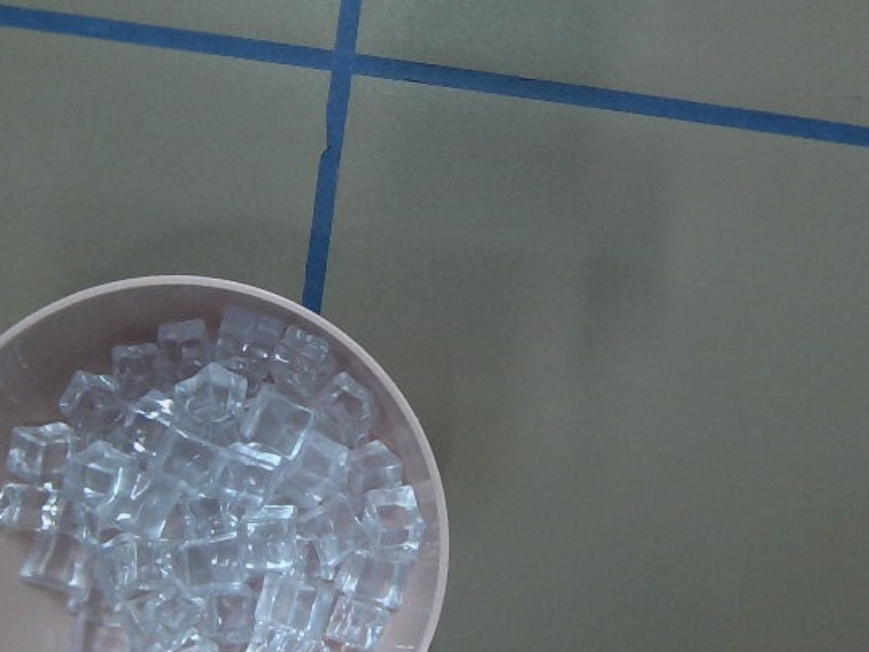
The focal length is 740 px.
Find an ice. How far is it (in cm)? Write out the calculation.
Location: (37, 448)
Edges: (41, 425), (41, 480)
Size in pixels = 480 - 425 = 55 px
Real size ≈ 2.4 cm
Distance from the camera = focal length · real size / size in pixels = 740 · 2.4 / 55 = 32.3 cm
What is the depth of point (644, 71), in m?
0.379
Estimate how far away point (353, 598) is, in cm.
32.6
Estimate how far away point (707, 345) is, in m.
0.383
